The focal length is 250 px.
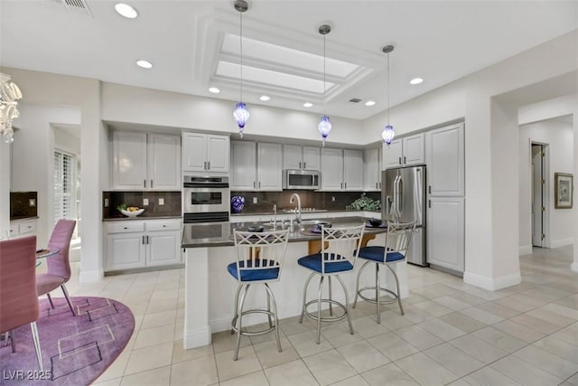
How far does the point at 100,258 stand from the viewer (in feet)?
12.0

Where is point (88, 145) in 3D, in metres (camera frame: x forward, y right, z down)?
(3.56, -2.83, -0.68)

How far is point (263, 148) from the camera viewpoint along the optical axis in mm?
5012

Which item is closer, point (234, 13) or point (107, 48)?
point (234, 13)

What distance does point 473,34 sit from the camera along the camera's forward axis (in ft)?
8.46

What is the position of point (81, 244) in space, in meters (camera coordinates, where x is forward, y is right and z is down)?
(3.55, -2.92, 0.73)

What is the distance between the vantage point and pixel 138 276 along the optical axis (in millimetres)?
3867

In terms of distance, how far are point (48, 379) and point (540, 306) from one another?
4501 mm

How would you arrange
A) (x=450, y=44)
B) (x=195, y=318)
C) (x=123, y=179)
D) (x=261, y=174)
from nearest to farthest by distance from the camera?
1. (x=195, y=318)
2. (x=450, y=44)
3. (x=123, y=179)
4. (x=261, y=174)

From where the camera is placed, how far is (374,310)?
8.93 ft

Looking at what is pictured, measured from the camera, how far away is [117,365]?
1.87 meters

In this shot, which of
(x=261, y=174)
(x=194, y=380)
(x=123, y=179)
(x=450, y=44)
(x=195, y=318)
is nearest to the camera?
(x=194, y=380)

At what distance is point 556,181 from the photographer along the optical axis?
213 inches

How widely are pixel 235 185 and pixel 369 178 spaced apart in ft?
10.0

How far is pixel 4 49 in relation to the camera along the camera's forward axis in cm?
282

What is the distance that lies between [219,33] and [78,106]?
247cm

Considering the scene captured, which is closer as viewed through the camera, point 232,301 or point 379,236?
point 232,301

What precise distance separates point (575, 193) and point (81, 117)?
23.7 ft

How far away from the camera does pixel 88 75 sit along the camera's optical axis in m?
3.43

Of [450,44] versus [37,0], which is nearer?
[37,0]

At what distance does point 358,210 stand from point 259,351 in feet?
13.6

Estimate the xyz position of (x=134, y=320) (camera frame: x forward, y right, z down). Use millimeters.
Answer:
(2523, -1550, 1275)

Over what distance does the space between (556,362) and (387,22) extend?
3108 mm
